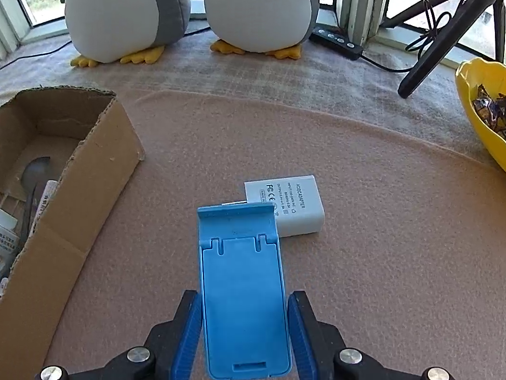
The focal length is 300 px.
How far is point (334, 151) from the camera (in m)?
0.226
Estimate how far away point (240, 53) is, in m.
0.303
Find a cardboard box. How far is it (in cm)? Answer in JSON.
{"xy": [91, 142], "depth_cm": 16.5}
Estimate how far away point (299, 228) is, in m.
0.183
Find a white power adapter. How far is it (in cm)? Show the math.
Position in the image: (297, 201)
Edge pixels: (281, 178), (288, 236)
Apparent size = √((288 − 281)² + (236 − 178)²) = 58 px
True size ≈ 3.7 cm
Depth = focal length × true size ÷ apparent size = 300 × 3.7 ÷ 58 = 19.1 cm
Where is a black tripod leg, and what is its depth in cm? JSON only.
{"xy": [417, 7], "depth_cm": 23.1}
